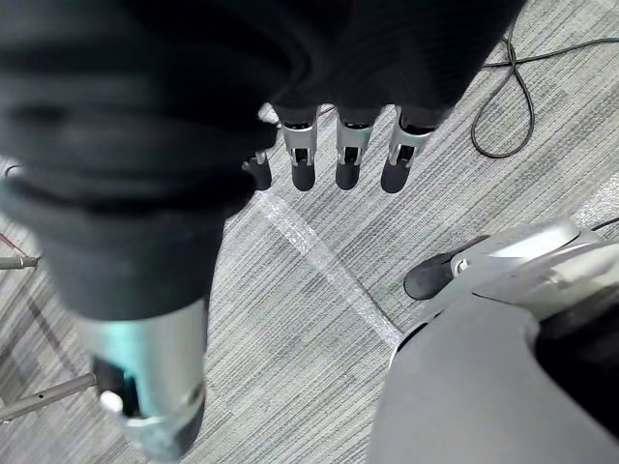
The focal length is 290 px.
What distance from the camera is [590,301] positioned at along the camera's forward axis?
108 mm

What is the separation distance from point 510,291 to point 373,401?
55.0 centimetres

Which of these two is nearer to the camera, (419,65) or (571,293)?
(419,65)

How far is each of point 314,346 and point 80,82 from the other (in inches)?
25.66

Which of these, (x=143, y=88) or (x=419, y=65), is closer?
(x=143, y=88)

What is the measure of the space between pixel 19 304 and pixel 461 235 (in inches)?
51.96

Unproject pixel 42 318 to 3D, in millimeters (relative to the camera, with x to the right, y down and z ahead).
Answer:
(-822, 239, 921)

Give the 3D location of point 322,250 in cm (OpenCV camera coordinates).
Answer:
(4.6, 1.6, 63.9)

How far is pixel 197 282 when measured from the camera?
67 millimetres

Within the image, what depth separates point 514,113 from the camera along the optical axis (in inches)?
20.89

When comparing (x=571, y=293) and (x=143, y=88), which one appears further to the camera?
(x=571, y=293)

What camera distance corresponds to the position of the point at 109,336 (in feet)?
0.207

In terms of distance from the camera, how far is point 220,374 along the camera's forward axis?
710 millimetres

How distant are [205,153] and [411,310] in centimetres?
59.9

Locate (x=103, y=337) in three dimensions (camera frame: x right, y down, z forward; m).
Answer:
(-0.043, 0.021, 0.063)

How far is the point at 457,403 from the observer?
0.096 meters

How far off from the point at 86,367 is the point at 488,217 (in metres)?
1.105

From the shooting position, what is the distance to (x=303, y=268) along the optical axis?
25.67 inches

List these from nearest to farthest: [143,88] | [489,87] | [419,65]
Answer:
1. [143,88]
2. [419,65]
3. [489,87]

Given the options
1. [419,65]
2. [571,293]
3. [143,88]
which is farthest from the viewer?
[571,293]

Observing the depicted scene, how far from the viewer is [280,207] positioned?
67.2 centimetres

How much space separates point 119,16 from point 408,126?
0.363ft

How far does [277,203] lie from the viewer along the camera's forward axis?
2.213ft
